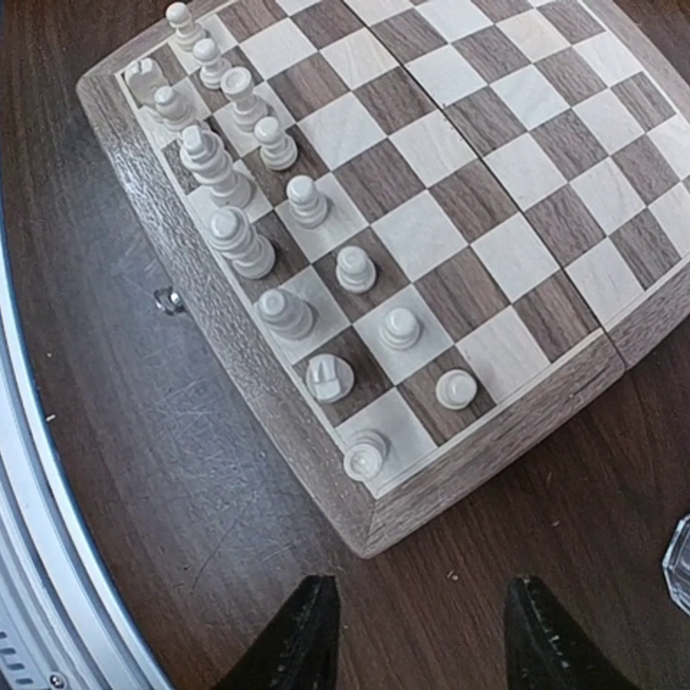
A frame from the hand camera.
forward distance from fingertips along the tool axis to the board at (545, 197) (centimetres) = 15.3
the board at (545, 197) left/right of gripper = right
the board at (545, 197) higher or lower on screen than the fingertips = higher
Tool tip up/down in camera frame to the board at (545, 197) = up
